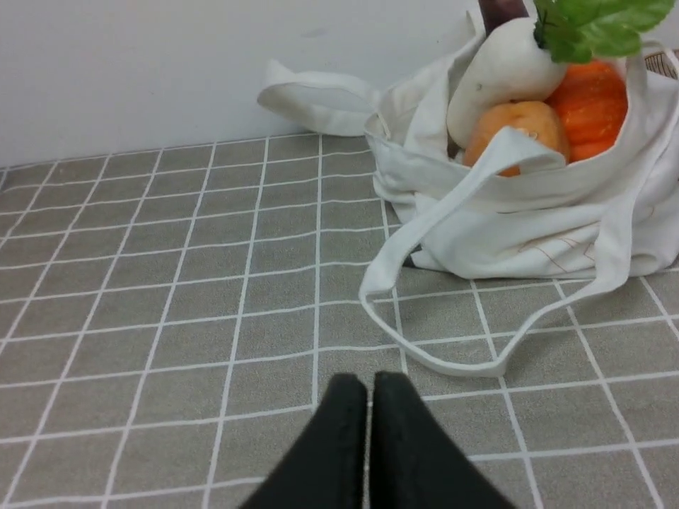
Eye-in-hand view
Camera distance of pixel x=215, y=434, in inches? roughly 12.3 in
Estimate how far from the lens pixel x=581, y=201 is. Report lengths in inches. roughly 14.6 in
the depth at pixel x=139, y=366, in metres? roughly 0.357 m
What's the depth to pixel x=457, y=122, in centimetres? roughly 43.6 cm
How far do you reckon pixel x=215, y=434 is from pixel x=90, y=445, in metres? roughly 0.061 m
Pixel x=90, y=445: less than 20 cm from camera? no
